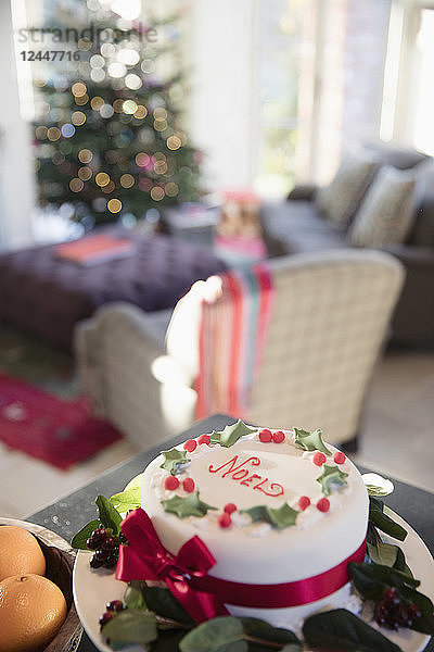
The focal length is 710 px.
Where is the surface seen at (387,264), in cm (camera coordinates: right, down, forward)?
(50, -18, 208)

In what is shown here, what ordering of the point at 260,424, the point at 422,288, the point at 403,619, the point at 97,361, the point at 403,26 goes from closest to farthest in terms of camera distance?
the point at 403,619, the point at 260,424, the point at 97,361, the point at 422,288, the point at 403,26

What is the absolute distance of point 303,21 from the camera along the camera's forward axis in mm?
5438

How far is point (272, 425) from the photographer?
2137 mm

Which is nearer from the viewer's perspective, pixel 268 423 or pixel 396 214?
pixel 268 423

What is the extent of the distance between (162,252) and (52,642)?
120 inches

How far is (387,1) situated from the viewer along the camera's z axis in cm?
510

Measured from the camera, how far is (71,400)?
9.46 feet

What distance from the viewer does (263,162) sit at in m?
6.04

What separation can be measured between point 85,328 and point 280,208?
7.62ft

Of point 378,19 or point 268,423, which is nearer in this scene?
point 268,423

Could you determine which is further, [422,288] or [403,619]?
[422,288]

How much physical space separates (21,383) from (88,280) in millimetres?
543

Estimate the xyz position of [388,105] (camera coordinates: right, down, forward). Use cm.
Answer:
(129, -165, 529)

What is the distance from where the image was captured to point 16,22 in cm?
147

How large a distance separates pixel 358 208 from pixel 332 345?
6.72ft

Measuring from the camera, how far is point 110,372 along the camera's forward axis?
2441 millimetres

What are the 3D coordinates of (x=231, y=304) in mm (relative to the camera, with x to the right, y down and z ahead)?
(38, -54, 1814)

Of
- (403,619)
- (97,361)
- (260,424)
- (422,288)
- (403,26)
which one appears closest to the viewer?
(403,619)

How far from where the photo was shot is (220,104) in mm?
5840

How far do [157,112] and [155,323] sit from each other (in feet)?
8.56

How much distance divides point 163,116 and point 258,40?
5.13ft

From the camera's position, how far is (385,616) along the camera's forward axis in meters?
0.65
